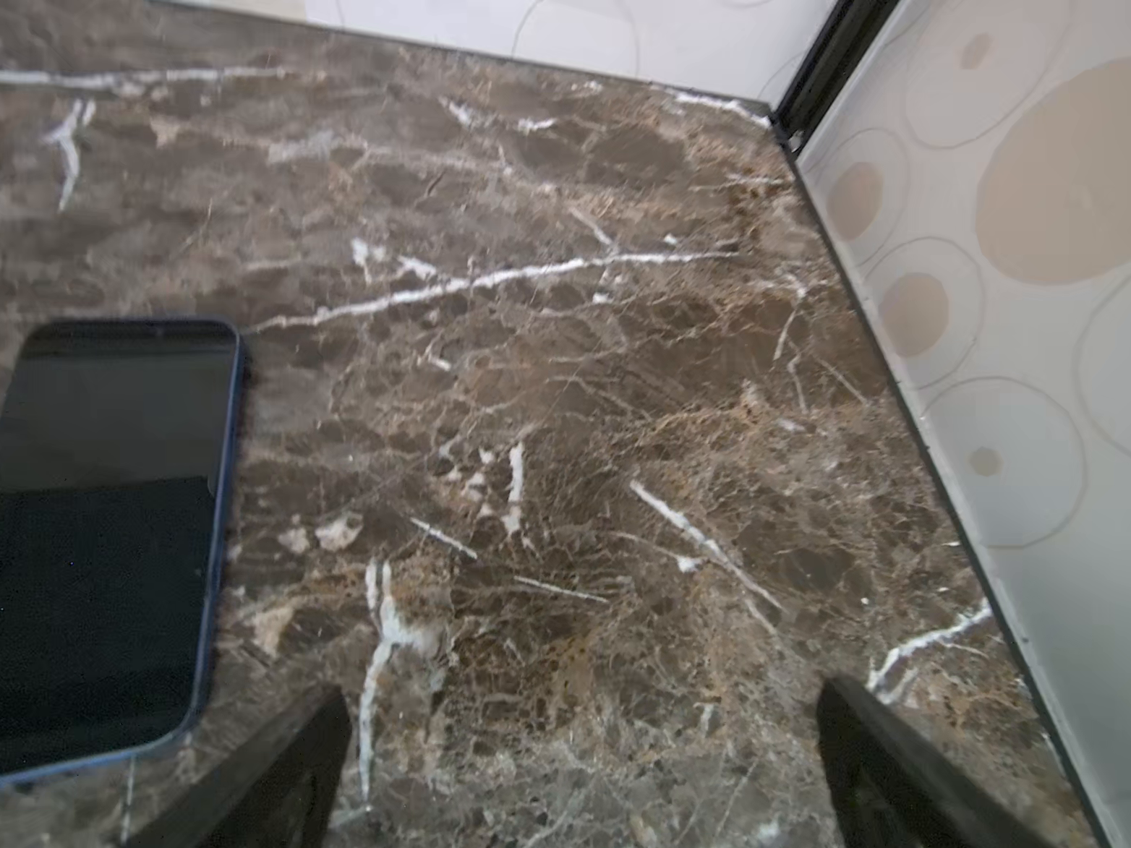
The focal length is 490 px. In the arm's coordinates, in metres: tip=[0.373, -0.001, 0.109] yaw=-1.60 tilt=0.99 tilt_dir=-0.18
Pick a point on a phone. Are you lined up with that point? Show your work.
Phone: pixel (69, 643)
Spot straight below the gripper: (520, 714)
Error right in the image ≈ -0.141 m
Error up in the image ≈ 0.019 m
Image right, in the arm's axes = (cos(yaw), sin(yaw)) = (cos(-1.60), sin(-1.60)) = (-0.029, -1.000)
Image up, in the arm's axes = (-sin(yaw), cos(yaw)) = (1.000, -0.029)
Move = error right × image right + error up × image up = -0.141 × (-0.029, -1.000) + 0.019 × (1.000, -0.029) = (0.023, 0.140) m
New position = tip + move = (0.373, -0.001) + (0.023, 0.140) = (0.396, 0.139) m
Length of the move = √(0.023² + 0.140²) = 0.142 m
Lined up (within 0.02 m)? 0.142 ≥ 0.02, so no
